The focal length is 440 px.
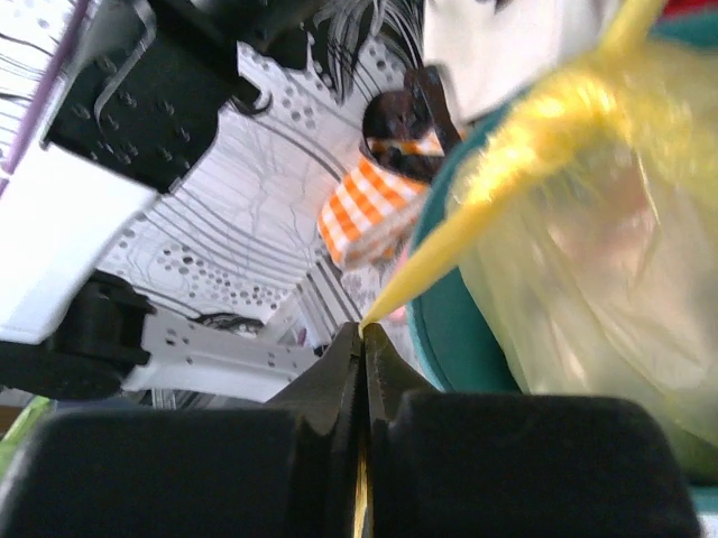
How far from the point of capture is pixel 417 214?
647 mm

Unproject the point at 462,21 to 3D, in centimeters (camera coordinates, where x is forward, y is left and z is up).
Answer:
(57.9, -13.7, 34.0)

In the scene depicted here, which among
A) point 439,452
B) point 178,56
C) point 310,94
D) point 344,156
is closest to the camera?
point 439,452

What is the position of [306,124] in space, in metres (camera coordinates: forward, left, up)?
(0.676, 0.084, 0.233)

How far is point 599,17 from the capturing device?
0.423 metres

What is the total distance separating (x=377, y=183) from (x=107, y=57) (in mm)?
511

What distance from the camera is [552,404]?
3.4cm

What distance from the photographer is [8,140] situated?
0.521m

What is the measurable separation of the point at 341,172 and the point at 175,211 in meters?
0.276

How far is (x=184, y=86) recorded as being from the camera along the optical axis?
0.193m

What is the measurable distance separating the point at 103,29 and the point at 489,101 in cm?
47.6

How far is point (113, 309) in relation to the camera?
1.228 feet

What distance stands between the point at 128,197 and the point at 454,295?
20.7 cm

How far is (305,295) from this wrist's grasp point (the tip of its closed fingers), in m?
0.684

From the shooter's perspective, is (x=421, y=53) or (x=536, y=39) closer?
(x=536, y=39)

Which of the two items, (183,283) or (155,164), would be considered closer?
(155,164)

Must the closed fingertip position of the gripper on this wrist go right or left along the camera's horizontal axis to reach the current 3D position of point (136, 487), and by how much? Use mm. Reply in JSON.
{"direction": "left", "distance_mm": 16}

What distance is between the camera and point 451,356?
26.9 cm

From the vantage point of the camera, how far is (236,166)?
0.668 m

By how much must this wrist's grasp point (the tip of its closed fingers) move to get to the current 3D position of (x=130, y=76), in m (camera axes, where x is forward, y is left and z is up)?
(0.034, 0.098, 0.103)

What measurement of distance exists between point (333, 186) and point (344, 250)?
16.6 centimetres

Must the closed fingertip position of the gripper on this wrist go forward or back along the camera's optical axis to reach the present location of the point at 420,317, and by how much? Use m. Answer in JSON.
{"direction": "forward", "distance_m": 0.124}

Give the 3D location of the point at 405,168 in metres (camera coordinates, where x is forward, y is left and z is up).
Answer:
(0.630, -0.065, 0.154)

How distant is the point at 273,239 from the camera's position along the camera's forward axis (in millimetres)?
774

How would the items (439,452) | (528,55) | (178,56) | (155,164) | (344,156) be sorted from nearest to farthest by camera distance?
(439,452), (178,56), (155,164), (528,55), (344,156)

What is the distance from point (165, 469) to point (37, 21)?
62.9cm
